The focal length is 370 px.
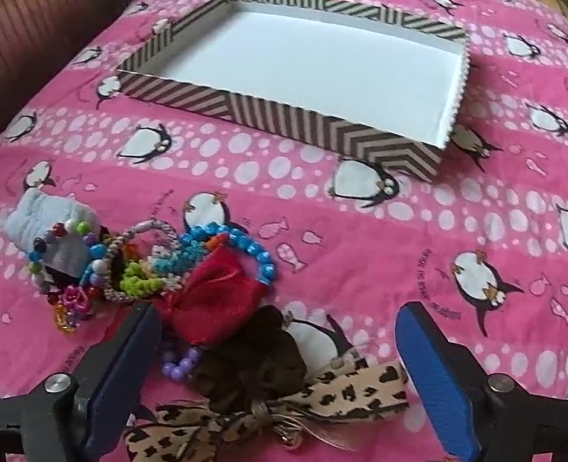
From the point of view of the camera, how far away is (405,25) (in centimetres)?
37.7

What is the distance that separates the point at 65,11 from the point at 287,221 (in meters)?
0.61

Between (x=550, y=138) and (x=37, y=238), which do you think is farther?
(x=550, y=138)

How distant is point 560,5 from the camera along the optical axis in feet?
1.46

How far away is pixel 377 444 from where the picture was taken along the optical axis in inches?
6.73

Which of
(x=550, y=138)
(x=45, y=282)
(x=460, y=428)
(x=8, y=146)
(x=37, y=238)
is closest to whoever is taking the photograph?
(x=460, y=428)

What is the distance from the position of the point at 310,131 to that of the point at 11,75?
0.52 metres

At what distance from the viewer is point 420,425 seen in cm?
17.4

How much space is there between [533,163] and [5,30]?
71.7 cm

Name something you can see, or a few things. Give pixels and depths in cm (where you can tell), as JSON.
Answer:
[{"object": "empty striped box", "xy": [305, 82], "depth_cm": 34.6}, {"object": "red bow", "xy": [215, 303], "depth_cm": 18.0}, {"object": "leopard-print bow", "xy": [269, 422], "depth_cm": 17.2}, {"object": "pale blue fluffy band", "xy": [45, 215]}, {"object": "dark scrunchie", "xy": [257, 367], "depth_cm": 17.8}]

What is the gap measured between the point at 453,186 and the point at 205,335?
0.21 meters

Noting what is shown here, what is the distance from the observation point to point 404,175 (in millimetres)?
276

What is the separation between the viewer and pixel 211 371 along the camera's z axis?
0.562ft

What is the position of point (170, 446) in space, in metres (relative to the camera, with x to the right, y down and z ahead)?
(-0.054, 0.106, 0.154)

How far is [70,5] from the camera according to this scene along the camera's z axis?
511mm

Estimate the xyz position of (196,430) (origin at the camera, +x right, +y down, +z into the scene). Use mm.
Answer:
(-39, 93, 152)

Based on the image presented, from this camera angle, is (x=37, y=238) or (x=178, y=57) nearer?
(x=37, y=238)

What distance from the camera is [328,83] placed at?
34.4cm
